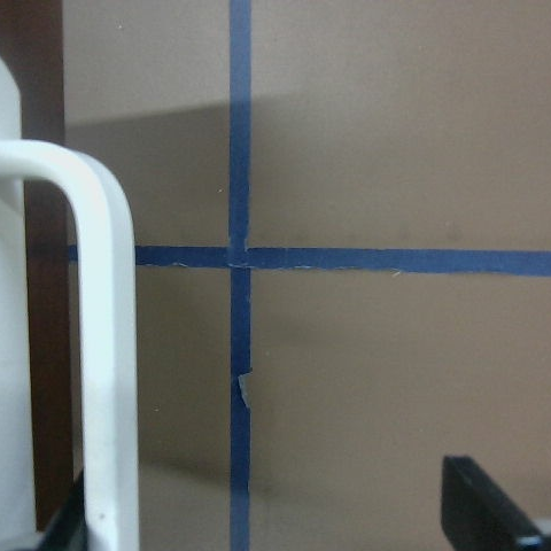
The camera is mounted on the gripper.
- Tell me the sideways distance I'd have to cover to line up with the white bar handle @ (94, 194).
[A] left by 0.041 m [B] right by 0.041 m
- [A] left by 0.041 m
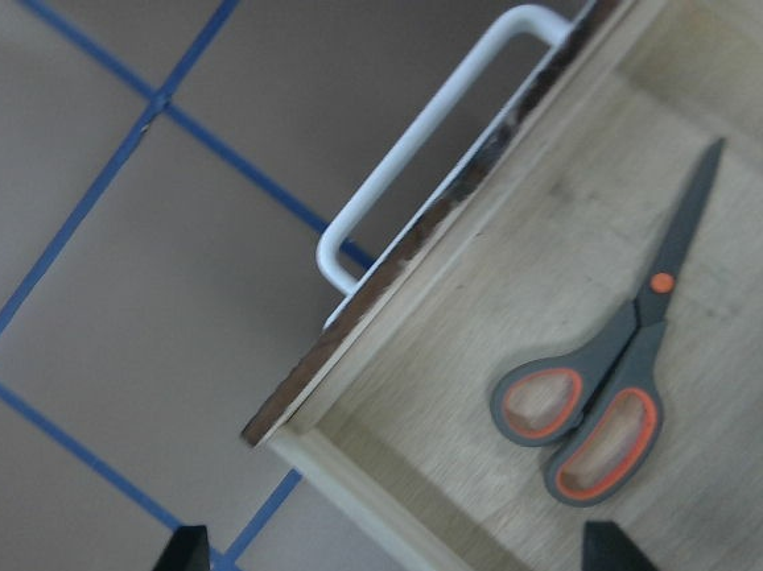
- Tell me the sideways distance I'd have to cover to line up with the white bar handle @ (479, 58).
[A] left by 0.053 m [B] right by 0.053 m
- [B] right by 0.053 m
